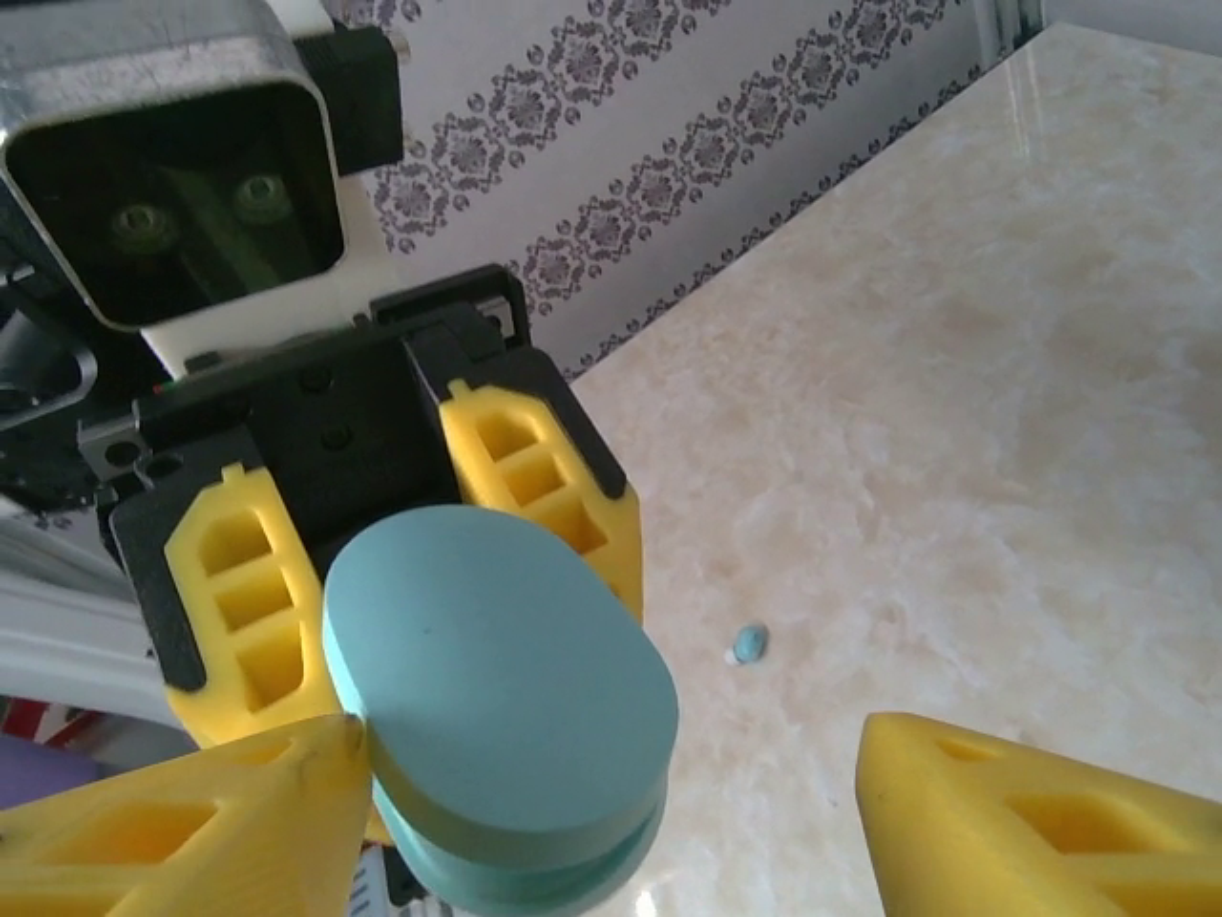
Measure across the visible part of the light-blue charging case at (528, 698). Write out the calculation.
Physical span ≈ 3.9 cm
Opposite edges: (371, 754), (657, 654)
Apparent span = √((657 − 371)² + (754 − 654)²) = 303 px
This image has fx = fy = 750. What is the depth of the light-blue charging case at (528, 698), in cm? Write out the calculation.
Depth = focal length × physical span ÷ apparent span = 750 × 3.9 ÷ 303 = 9.7 cm
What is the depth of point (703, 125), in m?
0.675
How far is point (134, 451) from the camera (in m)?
0.147
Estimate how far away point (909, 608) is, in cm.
43.6
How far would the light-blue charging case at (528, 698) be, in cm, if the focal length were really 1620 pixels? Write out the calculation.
Depth = focal length × physical span ÷ apparent span = 1620 × 3.9 ÷ 303 = 20.9 cm
